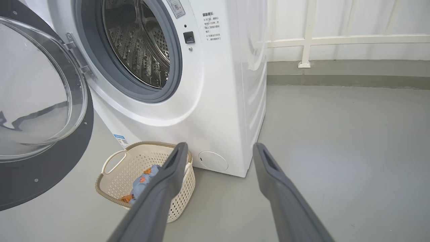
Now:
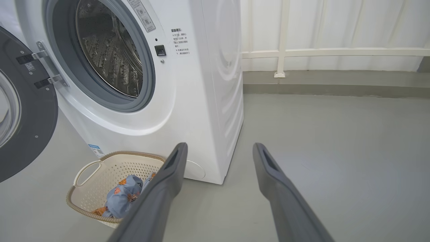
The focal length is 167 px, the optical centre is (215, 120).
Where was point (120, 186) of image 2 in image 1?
[145, 175]
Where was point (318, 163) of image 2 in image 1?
[349, 158]
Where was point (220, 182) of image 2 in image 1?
[243, 175]
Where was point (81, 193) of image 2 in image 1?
[109, 181]
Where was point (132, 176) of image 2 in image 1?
[156, 166]
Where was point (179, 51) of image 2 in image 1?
[210, 37]
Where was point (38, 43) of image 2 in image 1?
[67, 34]
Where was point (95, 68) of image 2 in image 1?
[121, 59]
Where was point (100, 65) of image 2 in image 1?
[124, 56]
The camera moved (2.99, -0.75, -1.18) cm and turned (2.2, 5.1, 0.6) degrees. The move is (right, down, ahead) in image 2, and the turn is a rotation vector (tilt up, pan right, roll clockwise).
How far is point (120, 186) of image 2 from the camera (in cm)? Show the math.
Match in image 1: (145, 175)
Lens distortion: small
Corrected for the turn = (145, 175) rotated by (-2.2, -5.1, -0.6) degrees = (126, 186)
Disparity in x = 126 - 120 = 6 px, too small to triangulate
Estimated depth ~ 50.0 cm
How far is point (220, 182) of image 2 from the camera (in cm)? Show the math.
Match in image 1: (243, 175)
Lens distortion: small
Corrected for the turn = (243, 175) rotated by (-2.2, -5.1, -0.6) degrees = (229, 181)
Disparity in x = 229 - 220 = 9 px, too small to triangulate
Estimated depth ~ 54.5 cm
